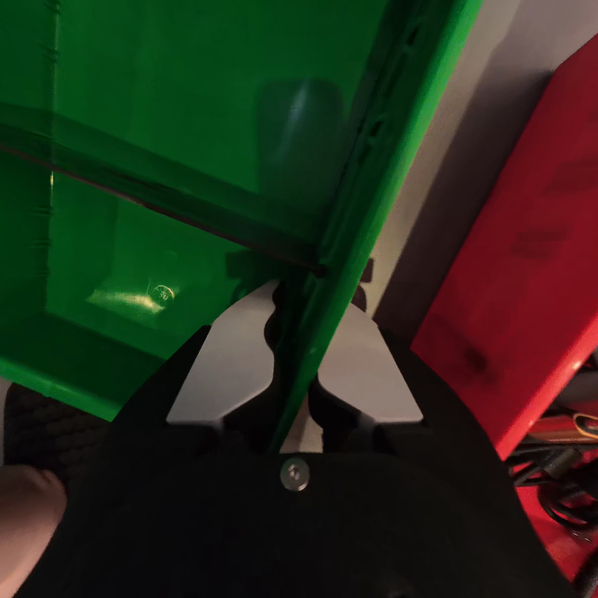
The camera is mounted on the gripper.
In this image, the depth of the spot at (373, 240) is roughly 6.5cm.
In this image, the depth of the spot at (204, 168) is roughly 15.5cm.
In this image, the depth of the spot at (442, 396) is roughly 7.0cm.
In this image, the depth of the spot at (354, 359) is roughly 8.2cm.
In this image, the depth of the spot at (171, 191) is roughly 14.9cm.
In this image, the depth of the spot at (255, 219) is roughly 15.7cm.
